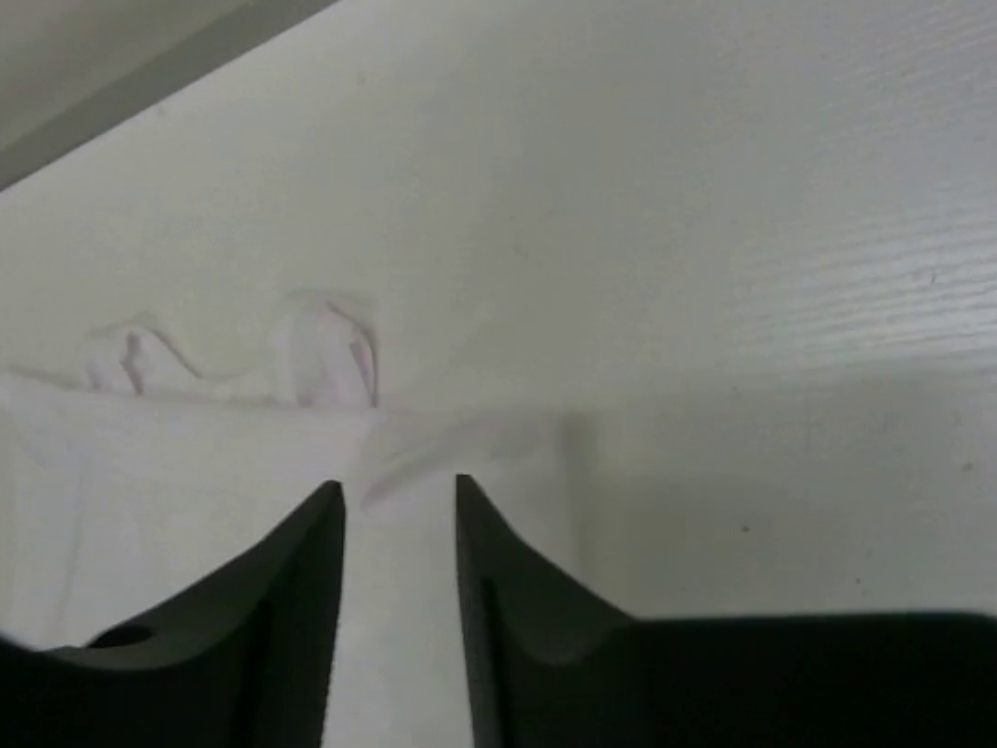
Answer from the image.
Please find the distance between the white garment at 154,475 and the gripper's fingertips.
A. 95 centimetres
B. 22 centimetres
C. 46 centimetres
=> B.
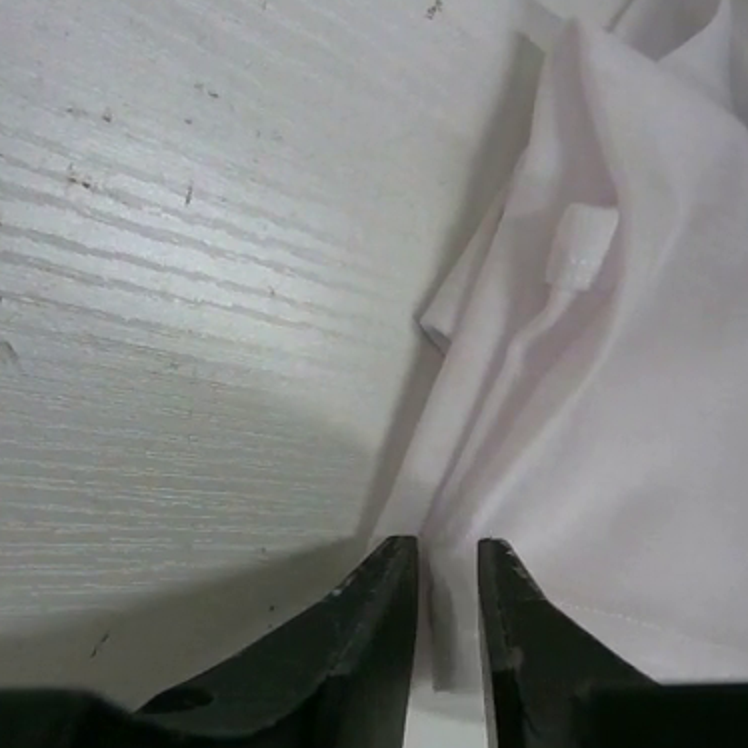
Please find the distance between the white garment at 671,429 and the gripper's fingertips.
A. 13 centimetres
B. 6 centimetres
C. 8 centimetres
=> C.
